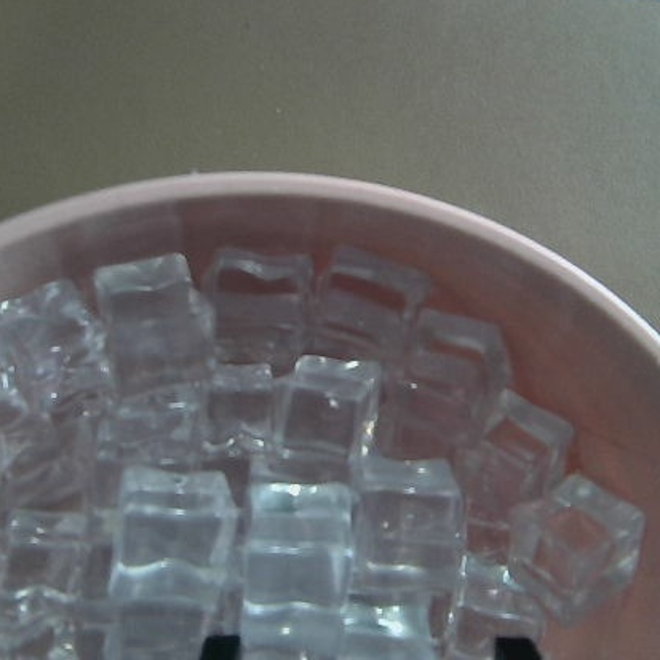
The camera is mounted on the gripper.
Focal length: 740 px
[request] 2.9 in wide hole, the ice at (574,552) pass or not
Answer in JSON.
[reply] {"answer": true}
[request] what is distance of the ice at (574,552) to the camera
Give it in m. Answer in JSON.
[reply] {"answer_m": 0.172}
